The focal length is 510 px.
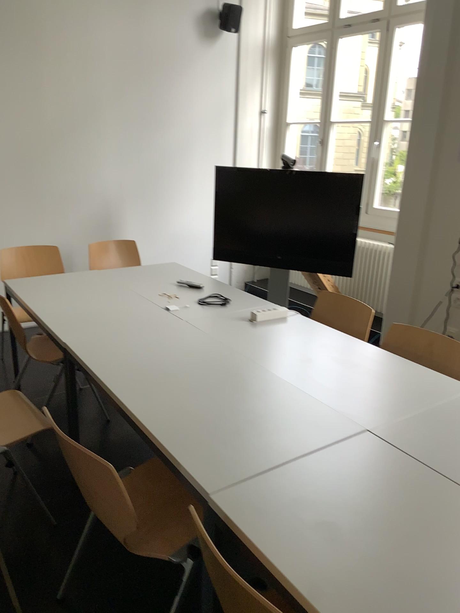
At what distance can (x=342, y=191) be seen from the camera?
13.6ft

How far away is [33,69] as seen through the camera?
3945 millimetres

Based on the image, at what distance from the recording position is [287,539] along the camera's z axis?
45.5 inches

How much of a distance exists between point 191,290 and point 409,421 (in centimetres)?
169

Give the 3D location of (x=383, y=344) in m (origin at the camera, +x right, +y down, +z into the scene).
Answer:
(0.72, 0.21, 2.40)

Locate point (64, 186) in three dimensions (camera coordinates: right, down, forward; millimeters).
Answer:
(-1393, -958, 4324)

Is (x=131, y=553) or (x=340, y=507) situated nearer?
(x=340, y=507)

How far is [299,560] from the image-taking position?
1.10 metres

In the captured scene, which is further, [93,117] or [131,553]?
[93,117]

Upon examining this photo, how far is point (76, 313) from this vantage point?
8.43 ft

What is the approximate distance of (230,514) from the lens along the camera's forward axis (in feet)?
4.03

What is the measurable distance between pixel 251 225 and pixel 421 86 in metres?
1.72

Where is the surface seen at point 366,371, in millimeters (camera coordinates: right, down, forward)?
(557, 289, 2068)

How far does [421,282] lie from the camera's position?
3664 mm

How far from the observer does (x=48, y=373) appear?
10.4 ft

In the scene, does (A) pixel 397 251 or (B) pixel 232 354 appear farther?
(A) pixel 397 251

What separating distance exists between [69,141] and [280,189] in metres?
1.81

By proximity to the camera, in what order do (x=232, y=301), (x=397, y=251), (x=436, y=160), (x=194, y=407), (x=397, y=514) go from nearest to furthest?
(x=397, y=514)
(x=194, y=407)
(x=232, y=301)
(x=436, y=160)
(x=397, y=251)

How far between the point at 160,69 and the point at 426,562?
175 inches

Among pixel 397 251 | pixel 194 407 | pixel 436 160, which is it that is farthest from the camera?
pixel 397 251

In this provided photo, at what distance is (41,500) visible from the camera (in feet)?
7.34

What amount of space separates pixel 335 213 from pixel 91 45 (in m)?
2.42

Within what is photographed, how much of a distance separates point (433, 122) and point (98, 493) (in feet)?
10.3
